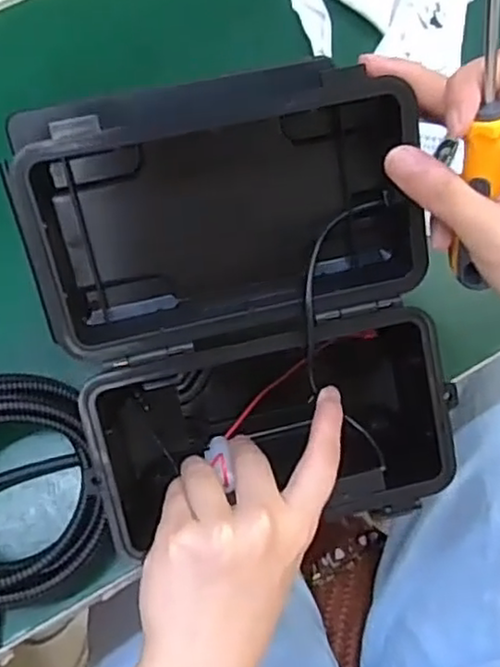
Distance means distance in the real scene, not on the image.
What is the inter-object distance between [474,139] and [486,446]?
328 mm

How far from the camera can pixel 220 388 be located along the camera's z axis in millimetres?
457

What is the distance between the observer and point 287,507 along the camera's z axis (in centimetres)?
32.5

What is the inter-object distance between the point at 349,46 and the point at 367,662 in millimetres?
498

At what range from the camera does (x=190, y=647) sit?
0.30 metres

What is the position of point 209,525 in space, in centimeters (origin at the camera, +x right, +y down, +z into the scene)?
(-1.8, 8.6, 30.9)

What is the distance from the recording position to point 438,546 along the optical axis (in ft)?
1.82

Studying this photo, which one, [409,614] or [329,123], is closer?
[329,123]

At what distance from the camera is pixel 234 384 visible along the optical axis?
45.8 cm

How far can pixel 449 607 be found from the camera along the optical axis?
0.54 m

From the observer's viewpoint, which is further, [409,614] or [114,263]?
[409,614]

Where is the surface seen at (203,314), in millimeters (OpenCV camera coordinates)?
(-22, -9, 327)

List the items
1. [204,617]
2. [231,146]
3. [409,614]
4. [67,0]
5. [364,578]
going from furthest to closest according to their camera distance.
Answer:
[364,578], [409,614], [67,0], [231,146], [204,617]

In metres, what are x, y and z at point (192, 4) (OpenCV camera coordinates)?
(-0.043, -0.246, 0.512)

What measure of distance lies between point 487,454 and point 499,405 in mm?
40

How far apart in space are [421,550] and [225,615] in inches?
11.91

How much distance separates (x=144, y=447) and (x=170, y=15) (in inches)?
12.79

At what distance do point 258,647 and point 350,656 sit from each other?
331 millimetres

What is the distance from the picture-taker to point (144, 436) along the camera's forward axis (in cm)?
39.0

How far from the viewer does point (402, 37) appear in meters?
0.49

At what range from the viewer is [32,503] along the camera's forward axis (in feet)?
1.36

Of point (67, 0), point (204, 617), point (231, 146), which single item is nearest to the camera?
point (204, 617)

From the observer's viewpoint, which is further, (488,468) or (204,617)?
(488,468)
